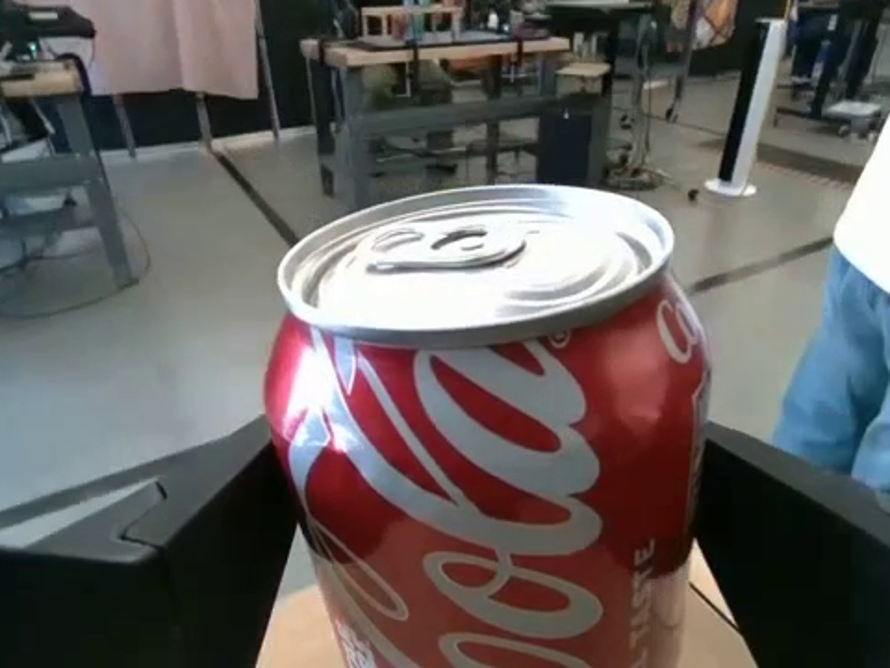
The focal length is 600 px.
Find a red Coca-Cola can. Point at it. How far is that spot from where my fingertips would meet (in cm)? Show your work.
Where the fingertips would meet: at (506, 435), depth ≈ 10.9 cm
Red Coca-Cola can: at (486, 388), depth ≈ 6.7 cm
Forward = object depth - fingertip depth = 6.7 - 10.9 = -4.2 cm
Right of the fingertips ≈ -0.6 cm
Down from the fingertips ≈ -1.2 cm
Distance = √(forward² + right² + down²) = √((-4.2)² + (-0.6)² + (-1.2)²) = 4.4 cm
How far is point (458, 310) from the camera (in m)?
0.07
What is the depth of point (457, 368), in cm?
6.7
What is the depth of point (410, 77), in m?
2.95
